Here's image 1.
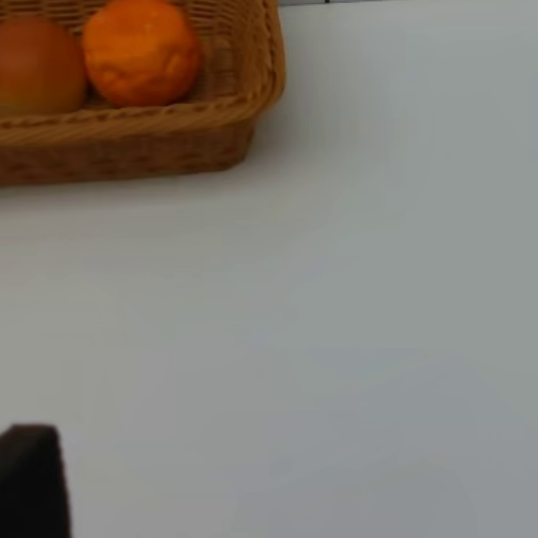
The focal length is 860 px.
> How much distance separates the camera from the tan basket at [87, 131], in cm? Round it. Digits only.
47
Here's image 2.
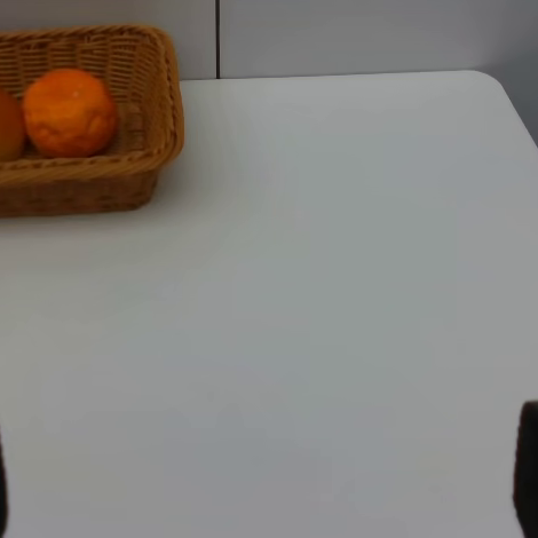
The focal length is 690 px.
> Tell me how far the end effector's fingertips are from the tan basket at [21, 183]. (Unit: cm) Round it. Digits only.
39
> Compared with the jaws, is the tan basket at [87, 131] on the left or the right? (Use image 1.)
left
